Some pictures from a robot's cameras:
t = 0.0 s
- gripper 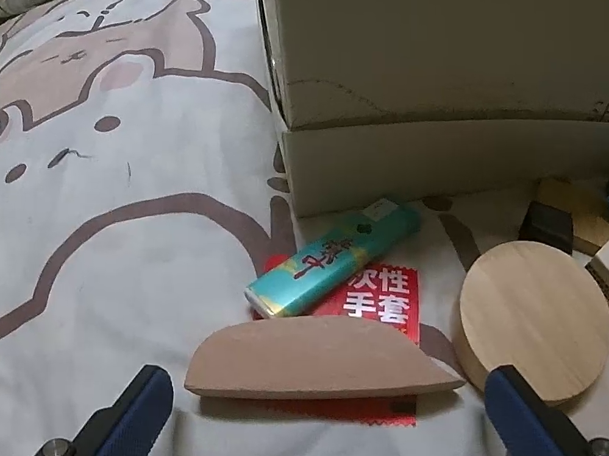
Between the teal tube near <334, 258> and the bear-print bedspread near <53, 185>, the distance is 18.3 centimetres.
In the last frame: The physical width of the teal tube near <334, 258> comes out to 2.0 centimetres.
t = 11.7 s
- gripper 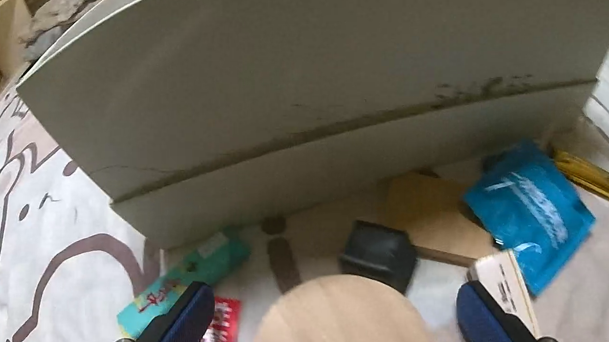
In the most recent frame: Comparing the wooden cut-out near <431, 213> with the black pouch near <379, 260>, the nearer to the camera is the black pouch.
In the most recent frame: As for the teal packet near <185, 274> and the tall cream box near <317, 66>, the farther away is the teal packet.
